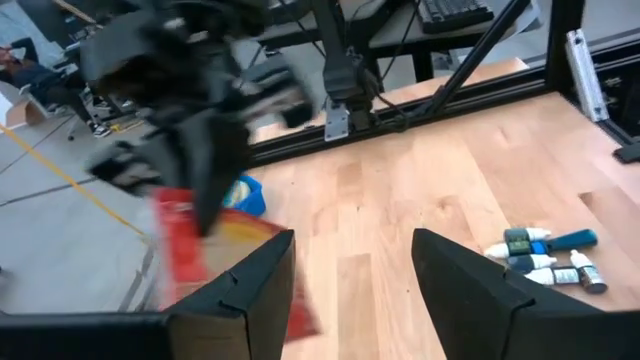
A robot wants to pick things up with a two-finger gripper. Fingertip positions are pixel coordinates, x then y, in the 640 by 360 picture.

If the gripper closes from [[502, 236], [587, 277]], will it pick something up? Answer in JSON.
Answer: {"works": false, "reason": "finger_hits_object"}

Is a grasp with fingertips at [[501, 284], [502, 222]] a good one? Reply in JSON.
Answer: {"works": false, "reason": "off_balance"}

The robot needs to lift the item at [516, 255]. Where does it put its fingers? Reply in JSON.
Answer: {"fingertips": [[538, 224], [543, 290]]}

